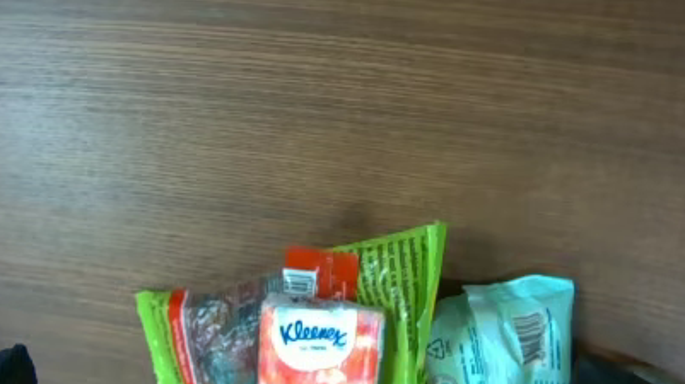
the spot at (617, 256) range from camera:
11.3 in
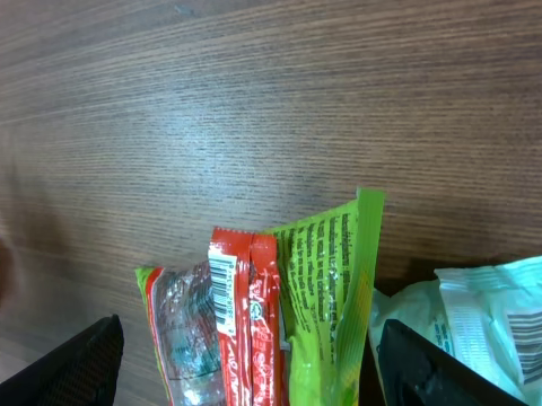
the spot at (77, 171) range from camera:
9.9 in
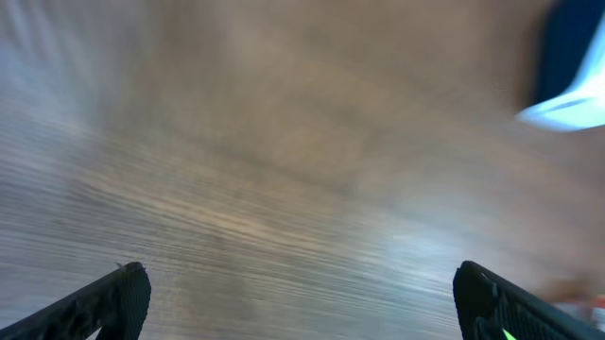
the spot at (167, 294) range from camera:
7.3 in
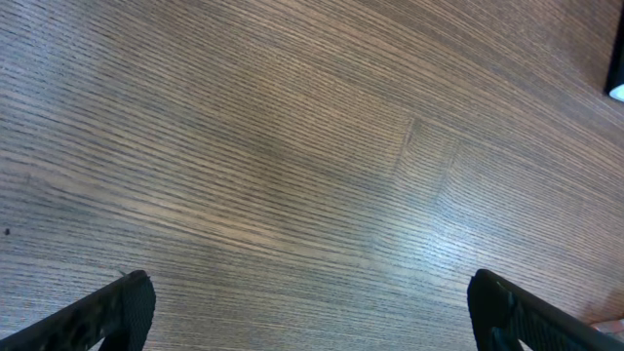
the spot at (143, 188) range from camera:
5.6 in
